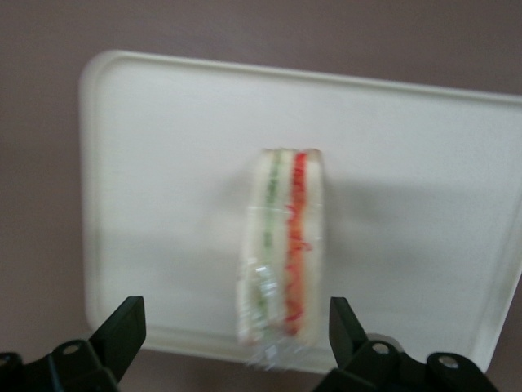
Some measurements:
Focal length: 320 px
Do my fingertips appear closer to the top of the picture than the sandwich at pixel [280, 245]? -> no
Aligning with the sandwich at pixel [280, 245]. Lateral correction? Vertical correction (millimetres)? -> 24 mm to the right; 17 mm up
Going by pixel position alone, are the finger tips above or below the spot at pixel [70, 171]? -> below
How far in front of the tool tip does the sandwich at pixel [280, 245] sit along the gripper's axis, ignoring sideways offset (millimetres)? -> ~43 mm
